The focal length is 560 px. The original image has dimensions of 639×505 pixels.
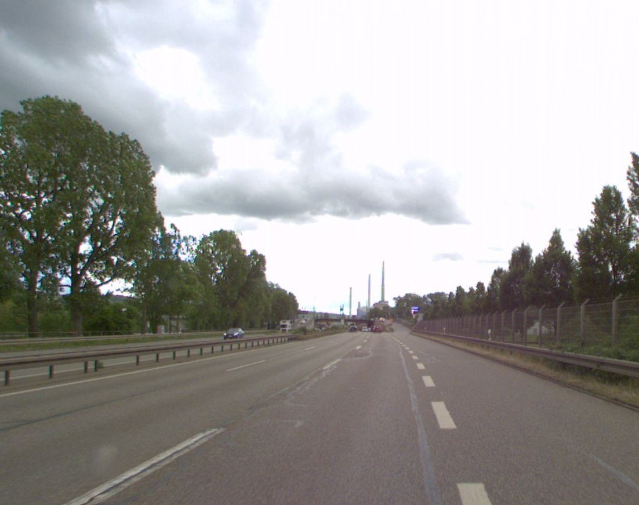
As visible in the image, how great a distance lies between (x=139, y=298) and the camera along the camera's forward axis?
274ft

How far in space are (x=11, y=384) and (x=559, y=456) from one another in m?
16.2

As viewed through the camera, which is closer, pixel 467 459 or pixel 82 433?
pixel 467 459

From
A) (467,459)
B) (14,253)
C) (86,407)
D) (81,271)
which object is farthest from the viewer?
(81,271)

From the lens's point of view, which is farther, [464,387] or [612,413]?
[464,387]

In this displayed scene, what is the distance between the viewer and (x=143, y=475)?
593cm

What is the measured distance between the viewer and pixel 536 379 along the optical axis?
573 inches

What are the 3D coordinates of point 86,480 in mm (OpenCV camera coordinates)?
(-2249, 2254, 5863)

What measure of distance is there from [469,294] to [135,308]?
158 ft

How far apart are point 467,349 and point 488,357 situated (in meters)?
7.92

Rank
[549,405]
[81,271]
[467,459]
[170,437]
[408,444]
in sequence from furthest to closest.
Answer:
1. [81,271]
2. [549,405]
3. [170,437]
4. [408,444]
5. [467,459]

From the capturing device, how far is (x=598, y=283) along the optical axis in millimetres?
20114

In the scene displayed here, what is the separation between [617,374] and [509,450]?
6821 mm

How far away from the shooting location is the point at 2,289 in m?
52.9

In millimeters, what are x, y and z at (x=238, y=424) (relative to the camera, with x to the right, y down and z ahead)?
(-1192, 2660, 8898)

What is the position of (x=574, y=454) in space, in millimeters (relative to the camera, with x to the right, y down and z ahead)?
(2928, 2262, 5824)

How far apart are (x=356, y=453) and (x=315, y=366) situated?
15.4m

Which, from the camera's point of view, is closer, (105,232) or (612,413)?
(612,413)

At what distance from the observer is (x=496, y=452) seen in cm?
609

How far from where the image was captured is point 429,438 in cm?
713

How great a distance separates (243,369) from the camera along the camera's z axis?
21.0 m

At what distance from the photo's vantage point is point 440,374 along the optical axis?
16.8 m

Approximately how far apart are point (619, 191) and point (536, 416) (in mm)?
16345
